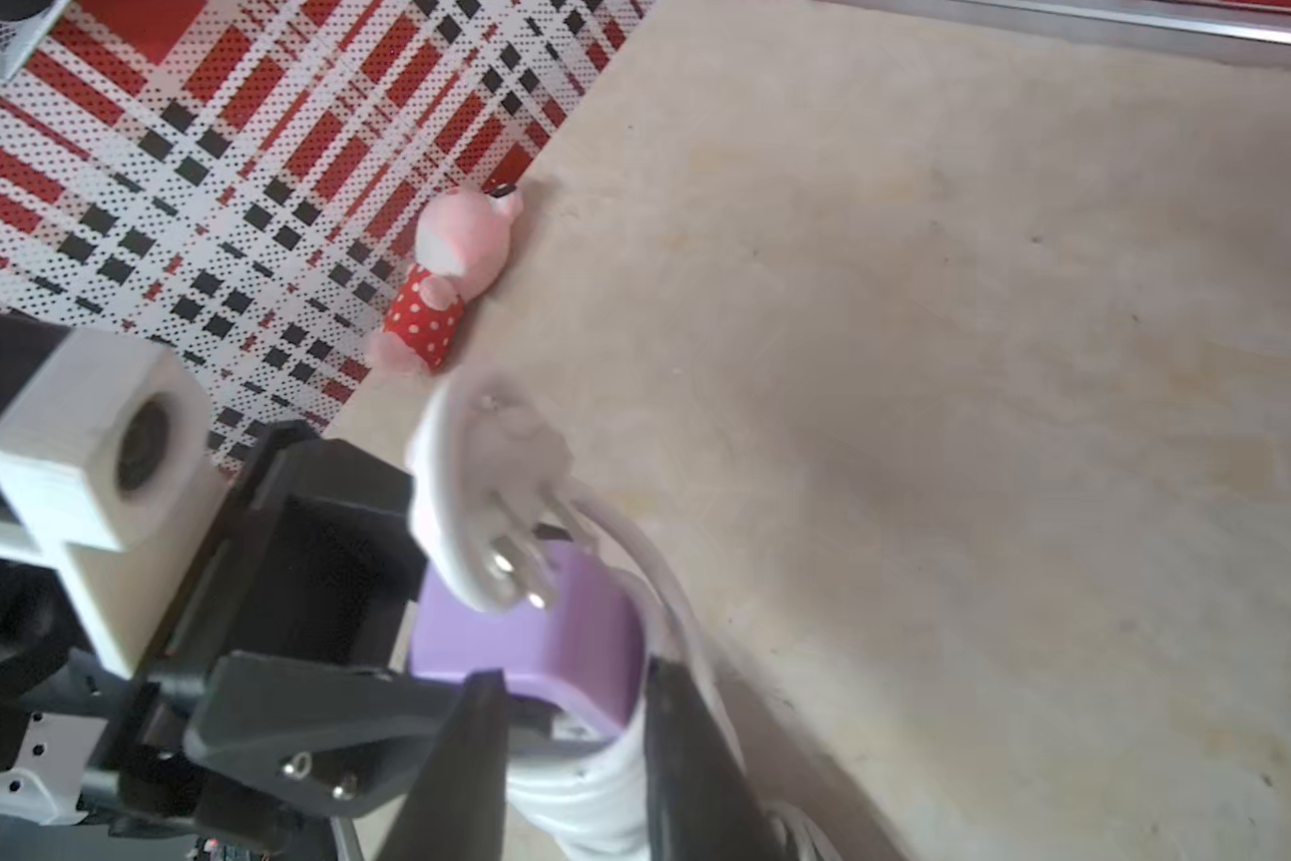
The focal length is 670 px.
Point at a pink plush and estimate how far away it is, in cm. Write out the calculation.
Position in the image: (465, 223)
Endpoints: (409, 371), (481, 193)
Apparent size = √((481 - 409)² + (371 - 193)²) = 192 px
Physical size ≈ 17.1 cm
Distance from the camera = focal length · physical size / apparent size = 670 · 17.1 / 192 = 59.7 cm
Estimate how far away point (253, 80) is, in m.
0.61
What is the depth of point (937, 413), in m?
0.39
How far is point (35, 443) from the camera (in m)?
0.12
